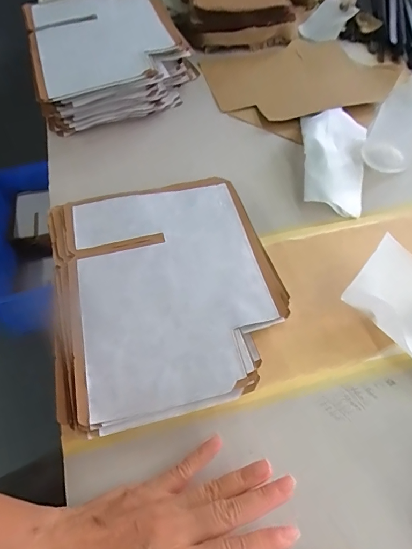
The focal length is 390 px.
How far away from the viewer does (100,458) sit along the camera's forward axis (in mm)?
319

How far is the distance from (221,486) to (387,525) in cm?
13.4

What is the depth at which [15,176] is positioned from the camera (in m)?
1.183

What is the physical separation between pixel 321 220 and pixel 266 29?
382mm

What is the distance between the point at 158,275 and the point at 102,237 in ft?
0.247

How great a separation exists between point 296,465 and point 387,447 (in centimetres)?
7.9

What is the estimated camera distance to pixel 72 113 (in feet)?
1.645

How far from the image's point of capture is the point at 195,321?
364mm

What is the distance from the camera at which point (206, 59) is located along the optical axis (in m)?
0.655

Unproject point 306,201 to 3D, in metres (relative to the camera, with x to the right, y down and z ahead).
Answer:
(0.121, -0.088, 0.463)

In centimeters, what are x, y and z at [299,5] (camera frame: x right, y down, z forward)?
(15.8, -45.8, 65.6)

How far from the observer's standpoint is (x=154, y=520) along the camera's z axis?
26.4cm

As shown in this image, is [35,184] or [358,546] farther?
[35,184]

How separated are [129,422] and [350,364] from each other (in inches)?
8.28

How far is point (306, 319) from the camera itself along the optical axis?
397mm

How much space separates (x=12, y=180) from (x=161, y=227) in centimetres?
97.7

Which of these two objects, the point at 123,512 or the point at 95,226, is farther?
the point at 95,226

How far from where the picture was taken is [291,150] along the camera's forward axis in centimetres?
53.2

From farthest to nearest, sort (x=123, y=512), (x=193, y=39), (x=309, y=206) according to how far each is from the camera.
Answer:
(x=193, y=39) > (x=309, y=206) > (x=123, y=512)

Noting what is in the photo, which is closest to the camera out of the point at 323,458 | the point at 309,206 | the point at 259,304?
the point at 323,458

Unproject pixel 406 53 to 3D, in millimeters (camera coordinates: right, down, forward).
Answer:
(329, -361, 632)

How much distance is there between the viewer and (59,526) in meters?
0.262

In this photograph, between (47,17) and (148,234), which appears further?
(47,17)
